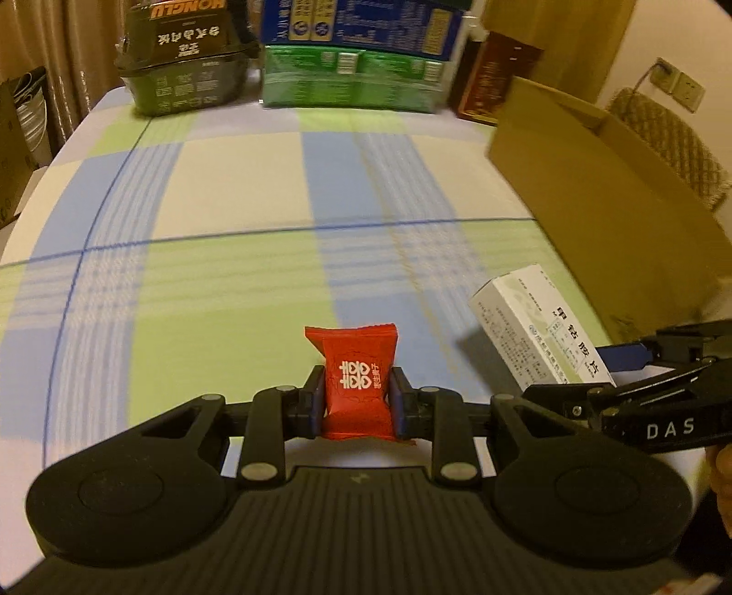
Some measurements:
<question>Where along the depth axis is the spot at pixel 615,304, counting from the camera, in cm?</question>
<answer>The camera is 25.5 cm from the spot at pixel 615,304.</answer>
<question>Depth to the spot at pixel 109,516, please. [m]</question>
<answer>Estimated at 0.038 m.</answer>
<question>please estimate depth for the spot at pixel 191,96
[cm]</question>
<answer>That's 37.8 cm.</answer>
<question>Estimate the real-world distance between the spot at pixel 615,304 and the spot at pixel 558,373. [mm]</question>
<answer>Straight line: 164 mm.</answer>
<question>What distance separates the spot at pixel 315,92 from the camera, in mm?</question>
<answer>Close to 418 mm.</answer>
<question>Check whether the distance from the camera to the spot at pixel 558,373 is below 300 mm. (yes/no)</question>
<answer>Yes.</answer>
